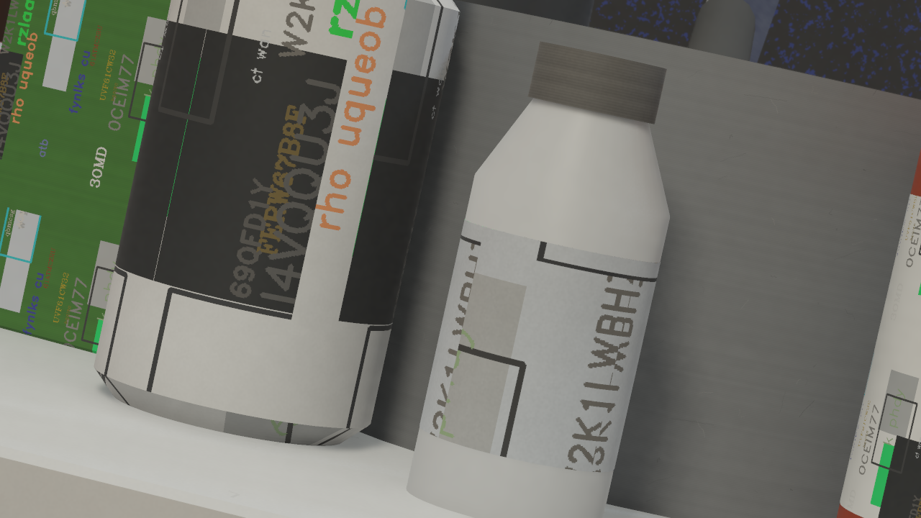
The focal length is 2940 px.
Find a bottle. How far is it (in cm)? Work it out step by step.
Pixel: (548, 298)
Edges: (454, 267), (649, 310)
Apparent size = √((649 − 454)² + (310 − 267)²) = 200 px
Physical size ≈ 4.6 cm
Distance = focal length × physical size / apparent size = 2940 × 4.6 / 200 = 67.6 cm
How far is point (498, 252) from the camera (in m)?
0.664
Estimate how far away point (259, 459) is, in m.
0.682
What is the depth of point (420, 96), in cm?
71.9
